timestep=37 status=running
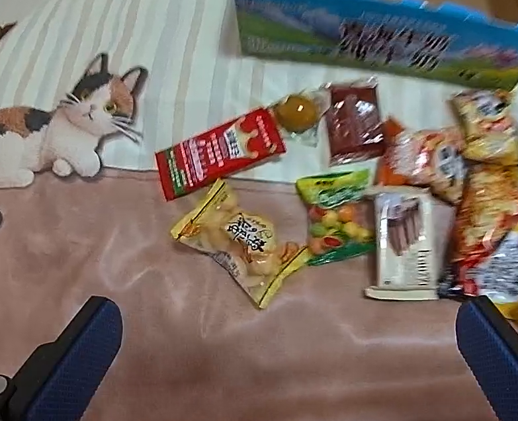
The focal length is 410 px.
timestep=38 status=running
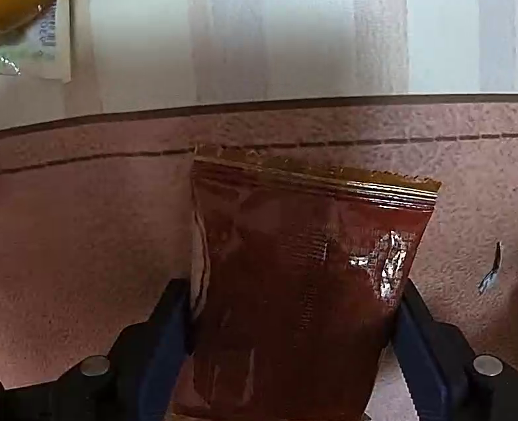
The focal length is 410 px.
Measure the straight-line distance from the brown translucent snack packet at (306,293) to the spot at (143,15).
~85 mm
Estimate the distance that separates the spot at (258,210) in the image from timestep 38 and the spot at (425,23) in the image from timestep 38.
~70 mm
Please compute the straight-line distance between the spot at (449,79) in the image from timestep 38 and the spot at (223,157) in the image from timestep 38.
~69 mm
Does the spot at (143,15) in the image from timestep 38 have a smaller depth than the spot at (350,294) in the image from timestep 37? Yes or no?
yes
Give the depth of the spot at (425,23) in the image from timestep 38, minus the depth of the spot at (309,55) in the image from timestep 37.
-322 mm
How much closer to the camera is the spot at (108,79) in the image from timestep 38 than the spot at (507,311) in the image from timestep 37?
250 mm
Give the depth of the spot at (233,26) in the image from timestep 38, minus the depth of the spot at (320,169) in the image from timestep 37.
-317 mm
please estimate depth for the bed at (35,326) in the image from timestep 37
~392 mm
